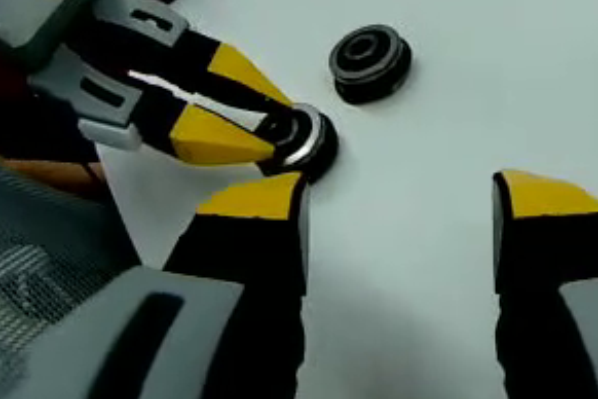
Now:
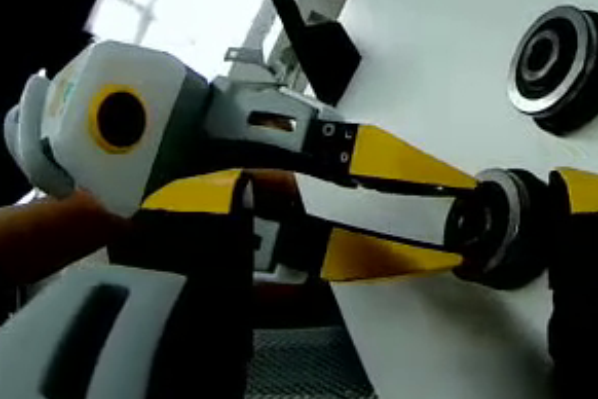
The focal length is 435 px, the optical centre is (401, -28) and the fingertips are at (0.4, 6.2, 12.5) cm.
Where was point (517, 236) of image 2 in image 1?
[311, 151]
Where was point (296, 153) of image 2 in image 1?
[167, 47]
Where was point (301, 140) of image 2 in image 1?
[174, 40]
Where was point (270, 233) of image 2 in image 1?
[133, 97]
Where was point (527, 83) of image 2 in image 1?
[344, 58]
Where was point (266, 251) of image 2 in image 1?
[126, 110]
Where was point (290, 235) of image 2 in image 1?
[148, 103]
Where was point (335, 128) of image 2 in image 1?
[201, 39]
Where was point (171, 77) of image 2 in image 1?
out of view
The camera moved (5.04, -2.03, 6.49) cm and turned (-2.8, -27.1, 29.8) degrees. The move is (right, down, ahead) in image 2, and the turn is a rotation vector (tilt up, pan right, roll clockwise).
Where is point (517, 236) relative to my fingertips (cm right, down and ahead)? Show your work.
Same point in image 1: (311, 151)
Lens distortion: too large to triangulate
Depth ≈ 10.9 cm
Right of the camera ≈ 3.5 cm
Down from the camera ≈ 7.8 cm
Offset = (right, down, depth) - fingertips = (3.5, 7.8, 10.9) - (0.4, 6.2, 12.5) = (3.1, 1.6, -1.6) cm
Is that point where the fingertips would close? maybe
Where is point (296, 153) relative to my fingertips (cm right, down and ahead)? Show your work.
Same point in image 1: (167, 47)
Lens distortion: too large to triangulate
Depth ≈ 15.2 cm
Right of the camera ≈ -4.0 cm
Down from the camera ≈ 6.8 cm
Offset = (right, down, depth) - fingertips = (-4.0, 6.8, 15.2) - (0.4, 6.2, 12.5) = (-4.4, 0.6, 2.7) cm
Is that point where the fingertips would close? no
